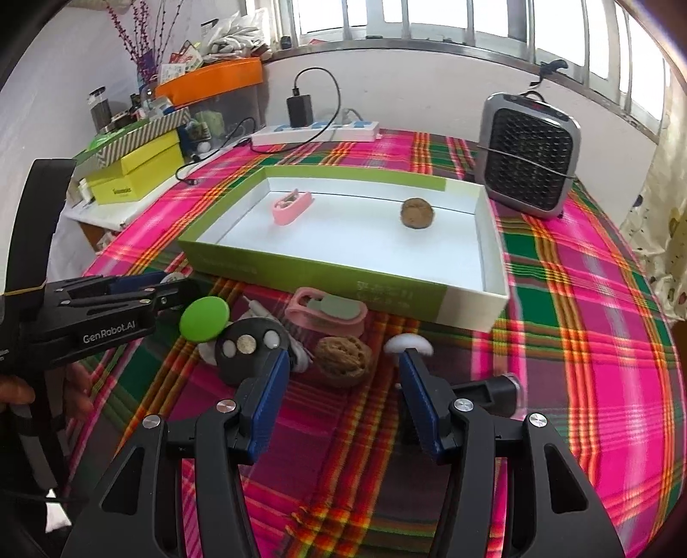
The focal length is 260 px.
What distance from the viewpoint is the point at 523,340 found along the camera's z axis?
0.470 ft

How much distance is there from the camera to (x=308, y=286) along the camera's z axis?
0.561 feet

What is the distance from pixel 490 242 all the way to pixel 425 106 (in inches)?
18.39

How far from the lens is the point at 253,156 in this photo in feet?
1.368

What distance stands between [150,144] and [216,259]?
405 mm

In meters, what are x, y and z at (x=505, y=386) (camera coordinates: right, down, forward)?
(0.081, 0.049, 0.106)

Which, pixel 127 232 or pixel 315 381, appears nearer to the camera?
pixel 315 381

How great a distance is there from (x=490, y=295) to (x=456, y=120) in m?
0.519

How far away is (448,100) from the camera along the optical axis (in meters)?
0.426

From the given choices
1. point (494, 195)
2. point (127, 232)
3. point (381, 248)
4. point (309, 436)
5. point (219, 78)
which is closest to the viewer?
point (309, 436)

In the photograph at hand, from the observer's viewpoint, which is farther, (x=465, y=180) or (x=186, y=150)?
(x=186, y=150)

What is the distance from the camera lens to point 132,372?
0.145m

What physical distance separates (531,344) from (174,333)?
0.253 m

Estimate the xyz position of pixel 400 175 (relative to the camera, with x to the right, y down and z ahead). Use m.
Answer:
(0.058, -0.109, 0.236)

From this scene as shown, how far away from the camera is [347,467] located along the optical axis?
107 mm

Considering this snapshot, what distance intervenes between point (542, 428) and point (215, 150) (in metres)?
0.682

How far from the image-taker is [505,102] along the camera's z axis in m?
0.178

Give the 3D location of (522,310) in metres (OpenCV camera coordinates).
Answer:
(0.131, 0.016, 0.159)

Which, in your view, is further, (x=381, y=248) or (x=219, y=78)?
(x=219, y=78)

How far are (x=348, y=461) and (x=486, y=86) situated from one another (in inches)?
25.07

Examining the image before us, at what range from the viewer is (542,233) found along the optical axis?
0.704 ft

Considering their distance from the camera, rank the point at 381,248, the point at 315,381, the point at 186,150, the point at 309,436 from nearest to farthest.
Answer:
the point at 309,436
the point at 315,381
the point at 381,248
the point at 186,150

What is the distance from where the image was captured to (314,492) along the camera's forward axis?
0.098m
